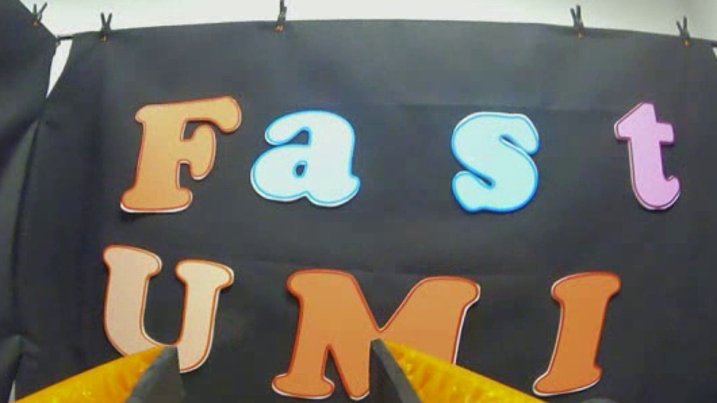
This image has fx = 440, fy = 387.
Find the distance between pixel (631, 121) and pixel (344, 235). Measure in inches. ~25.1 inches
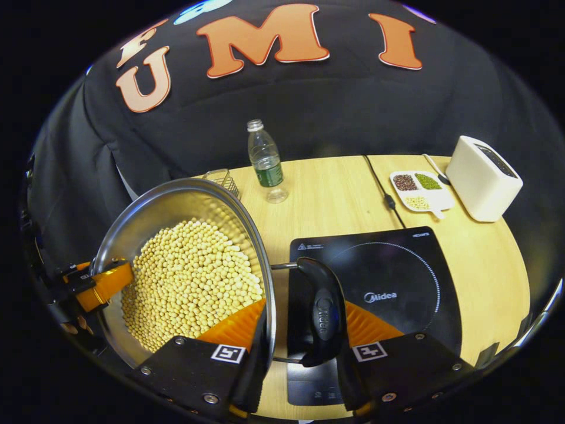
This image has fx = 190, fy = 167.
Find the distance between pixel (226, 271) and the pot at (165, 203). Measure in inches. ~5.2 inches
